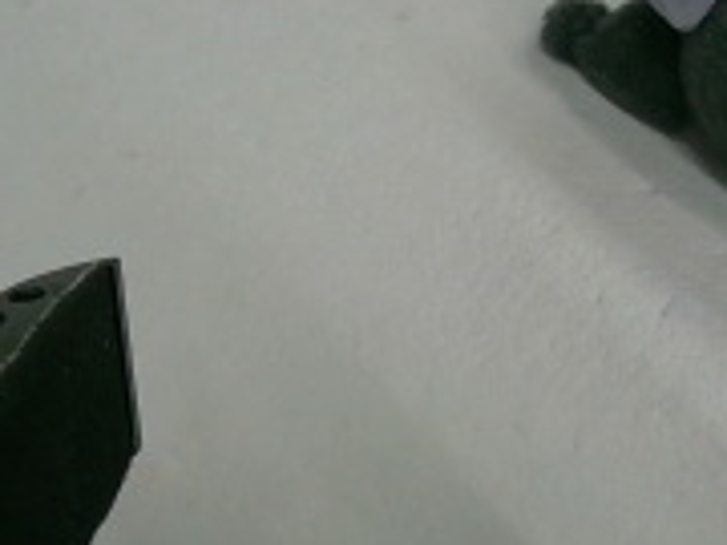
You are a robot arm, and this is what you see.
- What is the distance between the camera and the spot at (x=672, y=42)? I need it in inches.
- The depth is 7.8in.
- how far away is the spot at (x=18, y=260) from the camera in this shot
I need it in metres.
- Estimated at 0.170m.
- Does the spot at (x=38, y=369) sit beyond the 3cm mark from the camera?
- yes
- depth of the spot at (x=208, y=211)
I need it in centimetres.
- Around 17.8cm.
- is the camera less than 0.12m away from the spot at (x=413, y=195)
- no
